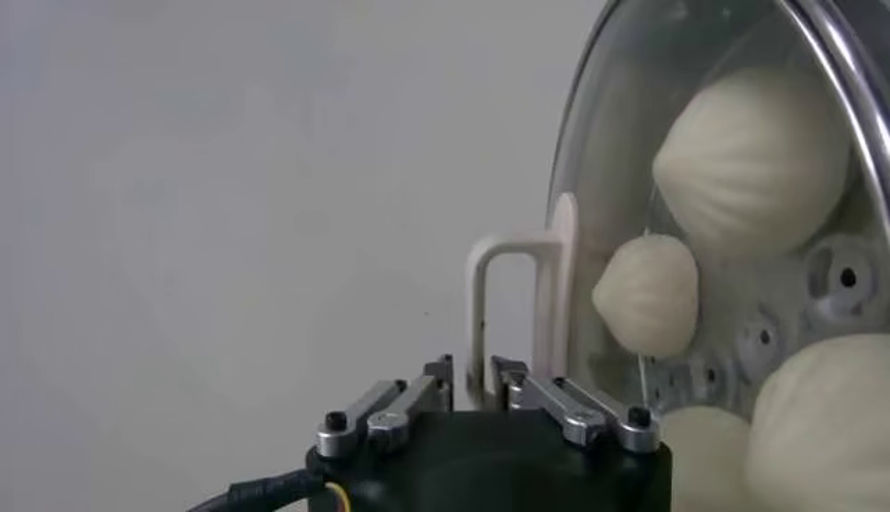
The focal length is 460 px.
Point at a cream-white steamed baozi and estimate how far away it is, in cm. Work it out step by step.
Location: (647, 287)
Edges: (645, 235), (645, 355)
Apparent size = 355 - 235 = 120 px
Physical size ≈ 7.3 cm
Distance from the camera = focal length * physical size / apparent size = 460 * 7.3 / 120 = 28.0 cm
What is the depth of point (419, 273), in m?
0.526
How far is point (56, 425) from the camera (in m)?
0.542
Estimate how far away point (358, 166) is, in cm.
50.2
